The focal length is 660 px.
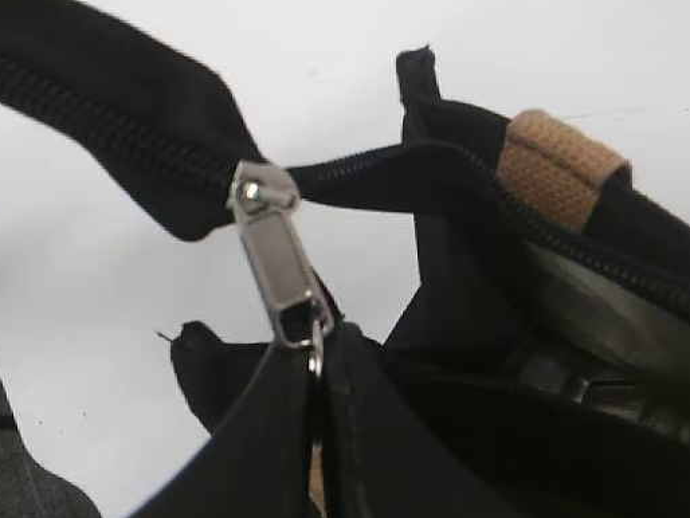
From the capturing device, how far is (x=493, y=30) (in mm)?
417

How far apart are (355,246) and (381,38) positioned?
0.153m

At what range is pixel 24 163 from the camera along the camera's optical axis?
46.7 centimetres

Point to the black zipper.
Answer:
[97,125]

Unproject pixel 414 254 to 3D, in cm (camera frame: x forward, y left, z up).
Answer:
(36.5, -3.8, 0.3)

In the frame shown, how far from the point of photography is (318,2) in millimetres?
464

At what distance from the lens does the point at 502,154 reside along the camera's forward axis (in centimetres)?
16.6

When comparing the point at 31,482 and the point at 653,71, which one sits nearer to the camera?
the point at 653,71

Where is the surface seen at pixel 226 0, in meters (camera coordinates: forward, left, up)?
(0.488, 0.089, 0.194)

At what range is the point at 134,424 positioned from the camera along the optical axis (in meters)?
0.361

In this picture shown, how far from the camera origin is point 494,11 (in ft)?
1.386

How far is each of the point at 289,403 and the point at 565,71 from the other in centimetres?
35.7

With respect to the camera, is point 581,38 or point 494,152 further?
point 581,38

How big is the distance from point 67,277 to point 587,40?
35.1 centimetres

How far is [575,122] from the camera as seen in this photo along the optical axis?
0.378 meters

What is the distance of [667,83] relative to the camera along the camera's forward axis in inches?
14.71

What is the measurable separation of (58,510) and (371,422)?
1.065m

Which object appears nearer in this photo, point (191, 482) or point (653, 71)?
point (191, 482)
